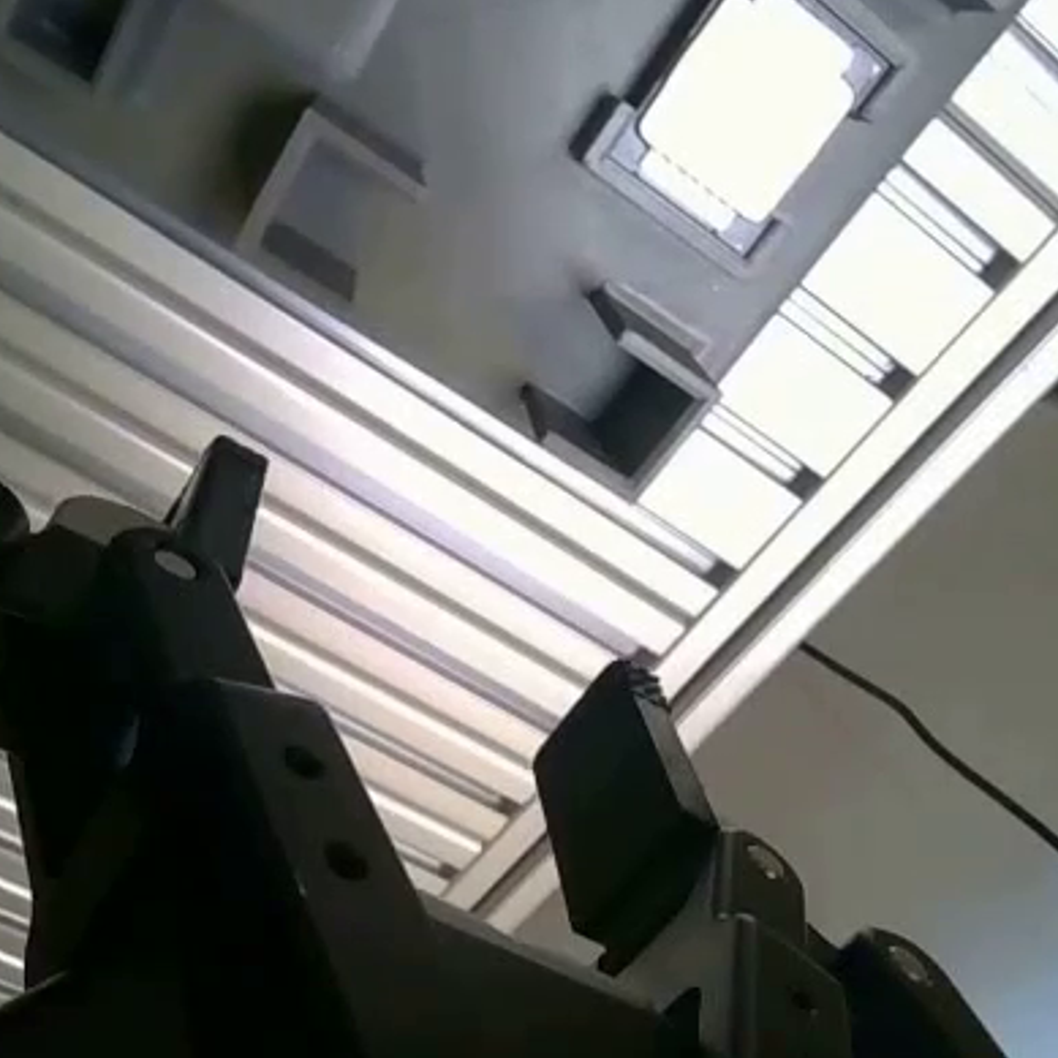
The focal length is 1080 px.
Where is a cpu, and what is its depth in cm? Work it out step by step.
Pixel: (762, 99)
Endpoints: (674, 64), (809, 165)
Apparent span = √((809 − 674)² + (165 − 64)²) = 169 px
Actual span ≈ 4.3 cm
Distance from the camera = focal length × actual span ÷ apparent span = 1080 × 4.3 ÷ 169 = 27.5 cm
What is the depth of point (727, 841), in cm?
11.6
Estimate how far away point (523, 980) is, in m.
0.08
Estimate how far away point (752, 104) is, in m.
0.27
